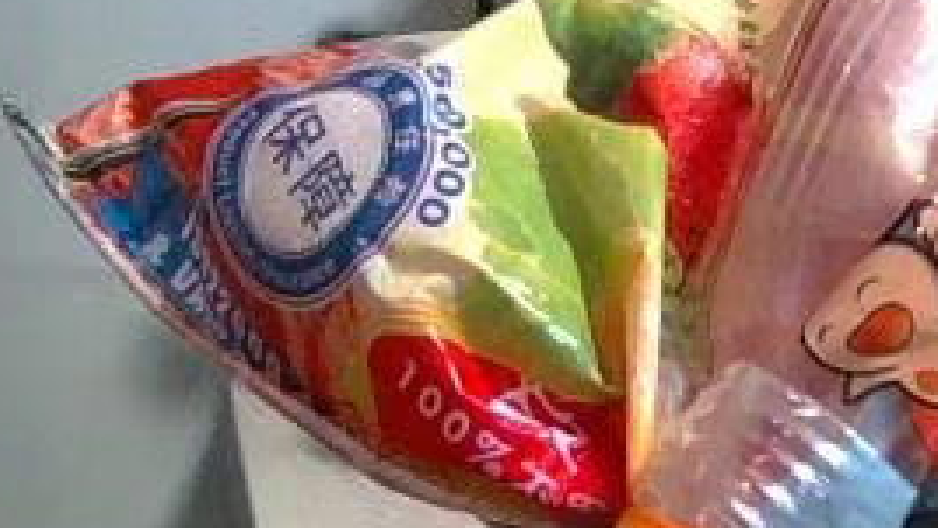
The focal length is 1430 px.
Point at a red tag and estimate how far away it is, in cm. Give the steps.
Pixel: (460, 407)
Opposite edges: (373, 380), (619, 470)
Apparent size = √((619 - 373)² + (470 - 380)²) = 262 px
Real size ≈ 1.8 cm
Distance from the camera = focal length × real size / apparent size = 1430 × 1.8 / 262 = 9.8 cm
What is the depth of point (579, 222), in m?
0.092
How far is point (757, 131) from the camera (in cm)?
9.5
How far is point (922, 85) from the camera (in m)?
0.087
